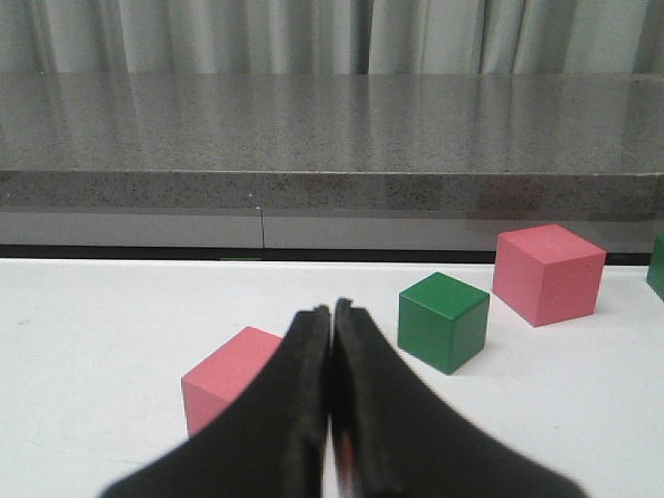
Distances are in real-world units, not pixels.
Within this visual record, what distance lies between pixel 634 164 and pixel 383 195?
0.24m

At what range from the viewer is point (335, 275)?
0.54 metres

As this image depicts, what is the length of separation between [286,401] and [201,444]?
0.050ft

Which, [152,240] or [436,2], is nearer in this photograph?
[152,240]

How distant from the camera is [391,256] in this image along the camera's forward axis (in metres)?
0.56

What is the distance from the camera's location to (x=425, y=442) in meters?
0.07

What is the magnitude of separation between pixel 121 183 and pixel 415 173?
28.4cm

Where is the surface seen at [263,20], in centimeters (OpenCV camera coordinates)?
(-13.4, -44.6, 105.0)

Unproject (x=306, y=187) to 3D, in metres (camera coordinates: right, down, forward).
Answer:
(-0.024, -0.060, 0.522)

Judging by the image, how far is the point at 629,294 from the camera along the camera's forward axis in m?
0.50

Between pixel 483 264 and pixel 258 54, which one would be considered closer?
pixel 483 264

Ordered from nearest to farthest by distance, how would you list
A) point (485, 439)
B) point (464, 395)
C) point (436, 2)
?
1. point (485, 439)
2. point (464, 395)
3. point (436, 2)

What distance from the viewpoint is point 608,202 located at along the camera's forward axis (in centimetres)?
51.3

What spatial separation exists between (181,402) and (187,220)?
0.23 m

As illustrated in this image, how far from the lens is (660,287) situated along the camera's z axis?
48.7 centimetres

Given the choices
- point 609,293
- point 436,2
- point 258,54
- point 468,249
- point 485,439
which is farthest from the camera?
point 258,54

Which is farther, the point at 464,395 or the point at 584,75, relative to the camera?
the point at 584,75

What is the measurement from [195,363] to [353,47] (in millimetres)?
796

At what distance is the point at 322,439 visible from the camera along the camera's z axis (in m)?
0.09

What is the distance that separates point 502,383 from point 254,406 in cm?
34.7

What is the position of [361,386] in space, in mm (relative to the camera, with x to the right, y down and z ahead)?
(5, 21, 86)

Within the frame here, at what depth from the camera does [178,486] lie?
0.06m

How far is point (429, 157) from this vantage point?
1.816 feet
